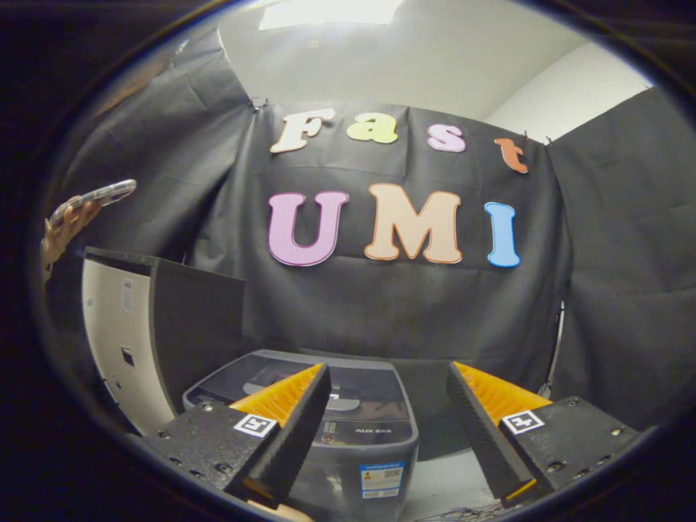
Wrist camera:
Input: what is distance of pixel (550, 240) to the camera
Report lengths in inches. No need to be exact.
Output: The depth is 28 inches.
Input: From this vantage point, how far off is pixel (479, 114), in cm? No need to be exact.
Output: It's roughly 157 centimetres from the lens.
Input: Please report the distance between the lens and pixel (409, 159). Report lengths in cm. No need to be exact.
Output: That's 82 centimetres.
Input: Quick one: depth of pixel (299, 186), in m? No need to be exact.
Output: Somewhere near 0.85 metres.
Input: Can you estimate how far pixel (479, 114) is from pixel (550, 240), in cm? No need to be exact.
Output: That's roughly 177 centimetres.
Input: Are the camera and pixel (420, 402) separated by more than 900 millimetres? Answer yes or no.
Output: No.
